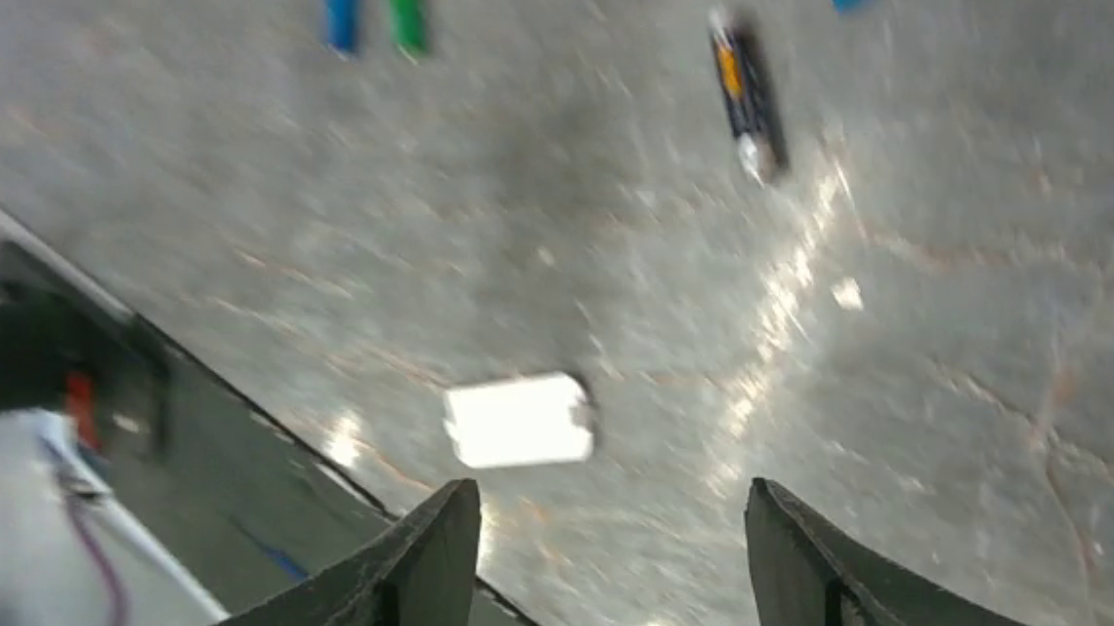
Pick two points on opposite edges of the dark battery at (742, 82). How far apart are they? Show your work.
Actual size ≈ 4.7 cm
Opposite edges: (726, 10), (764, 181)
Size in the image = √((764 - 726)² + (181 - 10)²) = 175 px
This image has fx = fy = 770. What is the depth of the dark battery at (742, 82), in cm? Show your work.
Distance from the camera = focal length · actual size / size in the image = 770 · 4.7 / 175 = 20.7 cm
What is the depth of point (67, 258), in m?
0.44
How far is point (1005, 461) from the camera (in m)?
0.18
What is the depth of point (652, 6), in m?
0.21
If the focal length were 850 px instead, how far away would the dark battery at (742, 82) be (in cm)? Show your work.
Distance from the camera = focal length · actual size / size in the image = 850 · 4.7 / 175 = 22.8 cm
